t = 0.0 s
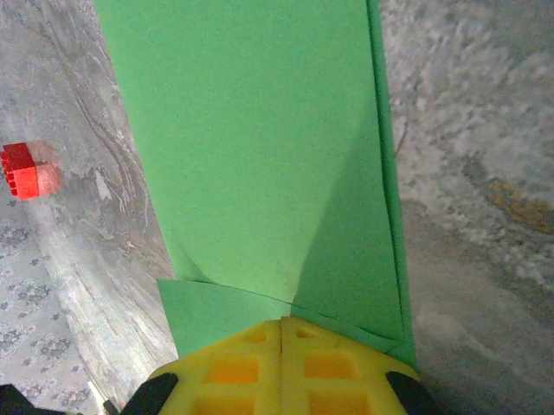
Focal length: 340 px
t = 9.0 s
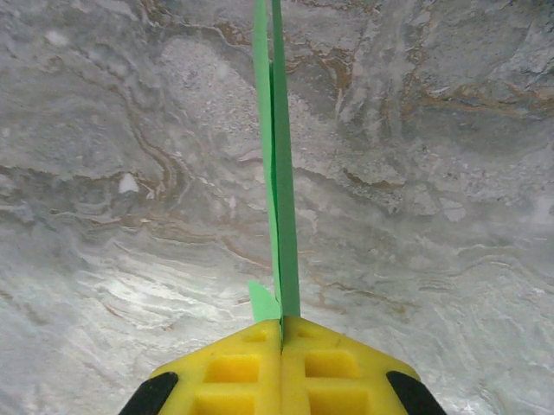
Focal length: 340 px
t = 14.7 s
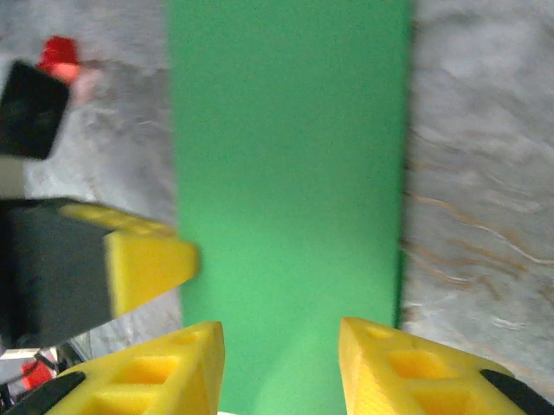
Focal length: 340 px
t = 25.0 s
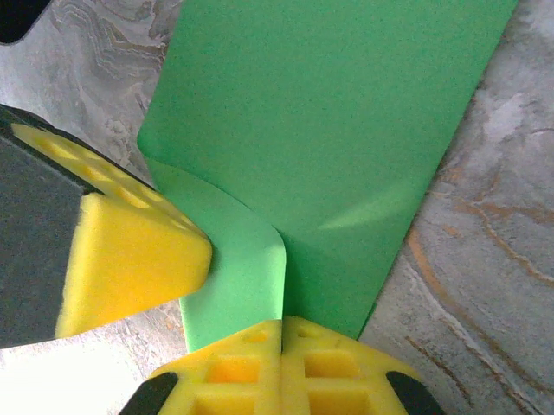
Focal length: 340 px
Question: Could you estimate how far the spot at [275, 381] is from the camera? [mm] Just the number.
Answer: 61

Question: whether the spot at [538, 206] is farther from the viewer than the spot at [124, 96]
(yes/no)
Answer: no

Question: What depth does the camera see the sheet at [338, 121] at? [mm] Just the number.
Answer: 88

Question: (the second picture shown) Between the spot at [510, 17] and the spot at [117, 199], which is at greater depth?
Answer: spot at [117, 199]

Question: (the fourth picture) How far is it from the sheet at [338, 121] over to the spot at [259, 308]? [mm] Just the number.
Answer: 56

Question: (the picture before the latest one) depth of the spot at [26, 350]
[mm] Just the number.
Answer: 144

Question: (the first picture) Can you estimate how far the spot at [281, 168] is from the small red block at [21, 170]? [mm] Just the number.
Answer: 375

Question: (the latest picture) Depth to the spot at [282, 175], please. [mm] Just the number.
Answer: 97

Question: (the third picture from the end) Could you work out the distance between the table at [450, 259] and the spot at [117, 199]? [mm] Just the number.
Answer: 269

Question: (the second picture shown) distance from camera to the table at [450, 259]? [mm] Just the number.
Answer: 206

